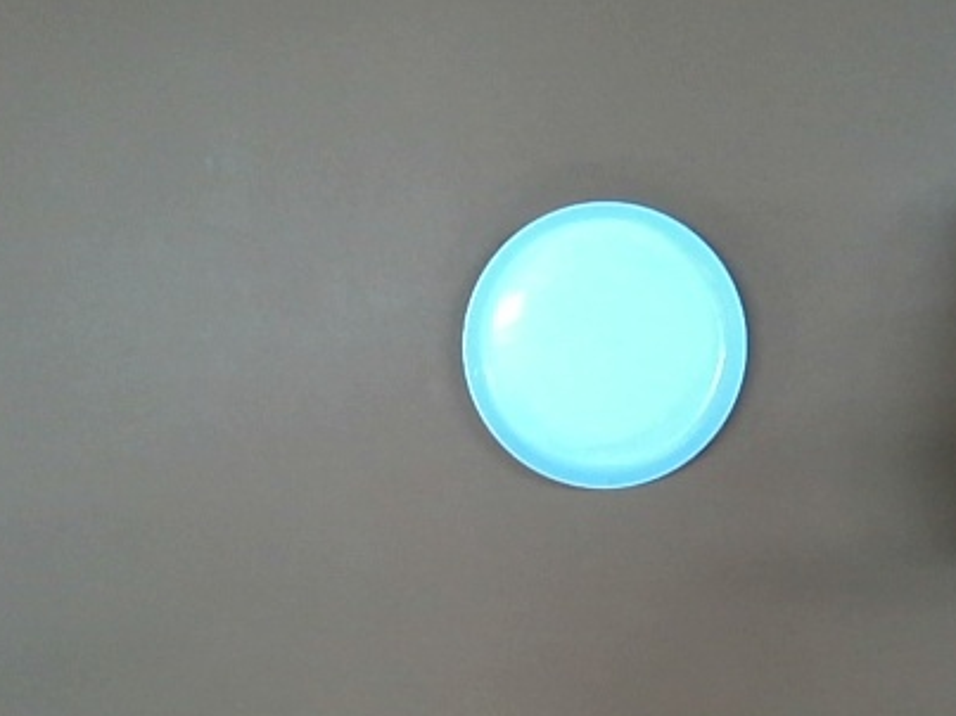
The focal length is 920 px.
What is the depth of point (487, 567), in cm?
64.6
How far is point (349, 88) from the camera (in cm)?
59.8
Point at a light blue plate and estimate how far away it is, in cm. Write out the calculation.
Pixel: (603, 328)
Edge pixels: (604, 202), (604, 487)
Apparent span = 487 - 202 = 285 px
Actual span ≈ 18.5 cm
Distance = focal length × actual span / apparent span = 920 × 18.5 / 285 = 59.7 cm
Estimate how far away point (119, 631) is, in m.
0.66
